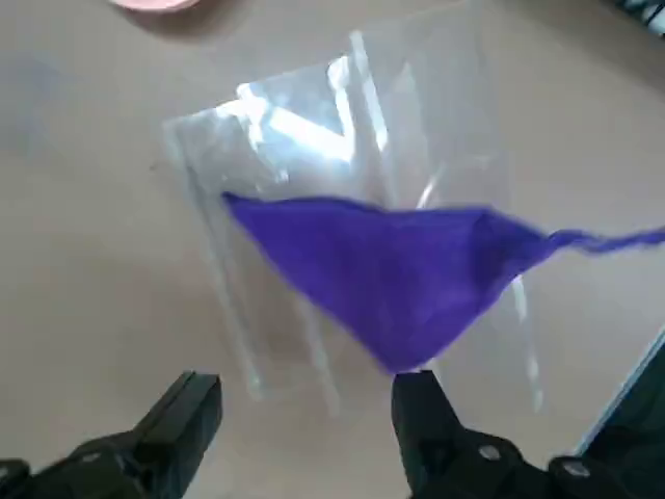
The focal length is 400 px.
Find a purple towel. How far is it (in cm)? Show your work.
Location: (400, 265)
Edges: (434, 355), (444, 208)
Apparent size = √((444 - 434)² + (355 - 208)²) = 147 px
Physical size ≈ 10.3 cm
Depth = focal length × physical size / apparent size = 400 × 10.3 / 147 = 28.0 cm
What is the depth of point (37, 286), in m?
0.404
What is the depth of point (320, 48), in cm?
37.1
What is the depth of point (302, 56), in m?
0.372
